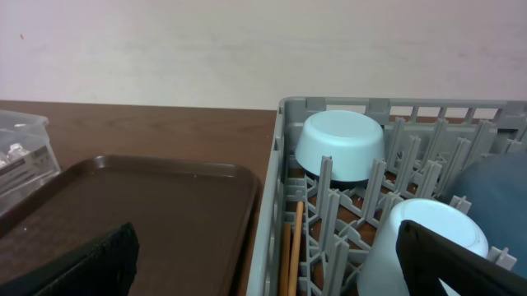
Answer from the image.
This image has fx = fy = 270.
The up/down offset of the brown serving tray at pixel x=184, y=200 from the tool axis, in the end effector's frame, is 14.7 cm down.
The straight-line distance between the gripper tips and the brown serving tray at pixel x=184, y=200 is 29.2 cm.
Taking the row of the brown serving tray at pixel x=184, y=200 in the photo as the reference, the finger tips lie below it.
